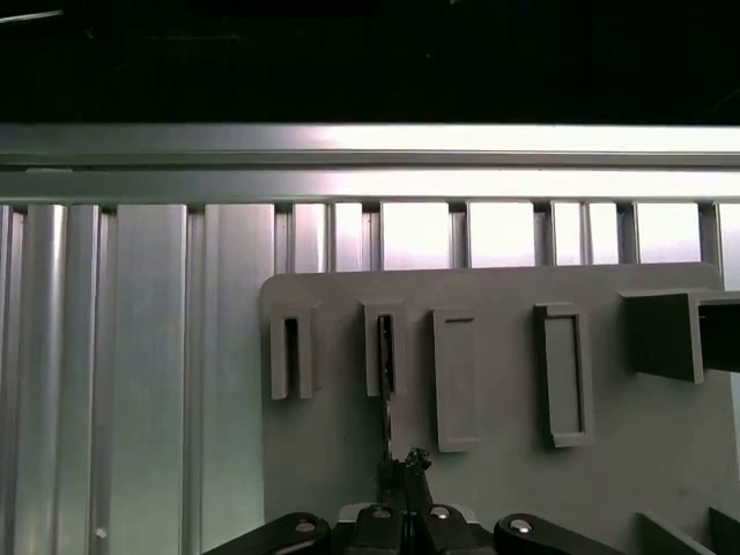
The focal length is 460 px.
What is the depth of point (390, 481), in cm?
15.8
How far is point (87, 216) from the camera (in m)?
0.203
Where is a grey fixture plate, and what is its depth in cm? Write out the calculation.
Pixel: (645, 442)
Edges: (264, 418), (731, 406)
Apparent span = sqrt((731 - 264)**2 + (418 - 406)**2) = 467 px
True span ~ 20.7 cm
Distance from the camera = focal length * true span / apparent span = 460 * 20.7 / 467 = 20.4 cm
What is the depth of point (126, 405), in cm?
19.9
